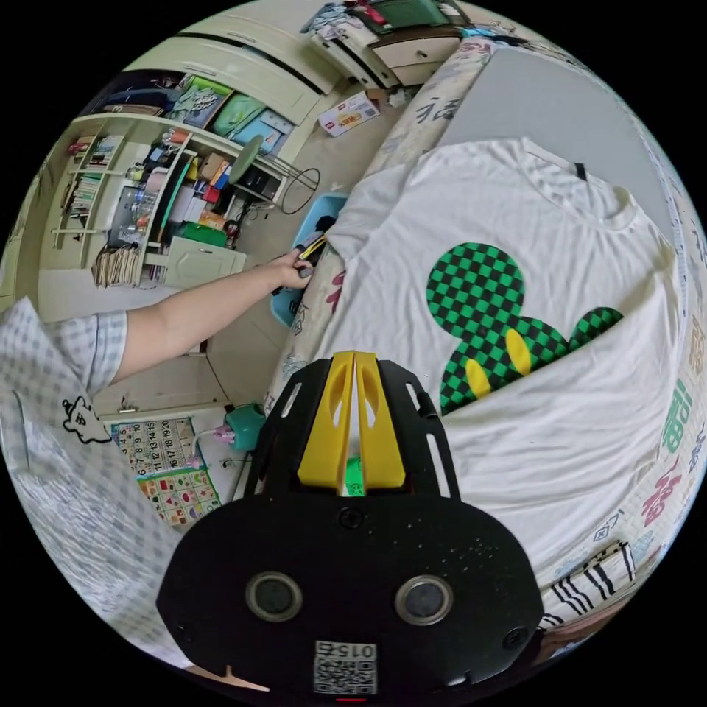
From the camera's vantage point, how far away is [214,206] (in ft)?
3.56

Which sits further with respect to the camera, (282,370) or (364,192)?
(282,370)

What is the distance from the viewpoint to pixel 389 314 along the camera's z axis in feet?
0.83

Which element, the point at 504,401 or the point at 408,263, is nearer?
the point at 504,401

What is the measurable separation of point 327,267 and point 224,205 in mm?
1587

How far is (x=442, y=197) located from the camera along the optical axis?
201 mm

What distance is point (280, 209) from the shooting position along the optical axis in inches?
43.68

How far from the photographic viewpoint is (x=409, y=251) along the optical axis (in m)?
0.23

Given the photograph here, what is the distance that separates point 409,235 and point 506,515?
1.181 ft

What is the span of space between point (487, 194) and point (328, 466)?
304 mm

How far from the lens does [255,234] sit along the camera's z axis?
4.218ft

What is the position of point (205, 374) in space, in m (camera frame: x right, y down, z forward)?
(-1.611, 0.165, 1.886)

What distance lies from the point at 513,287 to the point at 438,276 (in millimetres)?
85

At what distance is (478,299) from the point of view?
194mm

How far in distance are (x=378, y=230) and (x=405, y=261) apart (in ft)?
0.21

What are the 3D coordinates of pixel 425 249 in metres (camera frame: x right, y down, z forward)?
(0.084, -0.132, 0.221)

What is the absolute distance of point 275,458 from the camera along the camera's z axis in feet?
0.21

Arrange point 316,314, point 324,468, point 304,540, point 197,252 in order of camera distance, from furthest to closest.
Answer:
1. point 197,252
2. point 316,314
3. point 324,468
4. point 304,540

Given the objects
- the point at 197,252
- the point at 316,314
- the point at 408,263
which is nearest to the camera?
the point at 408,263

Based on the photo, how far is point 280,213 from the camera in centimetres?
111.2

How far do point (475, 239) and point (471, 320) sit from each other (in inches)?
3.71

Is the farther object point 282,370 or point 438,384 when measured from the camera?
point 282,370

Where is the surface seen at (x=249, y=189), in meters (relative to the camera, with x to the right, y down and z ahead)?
(-0.653, -1.042, 0.926)
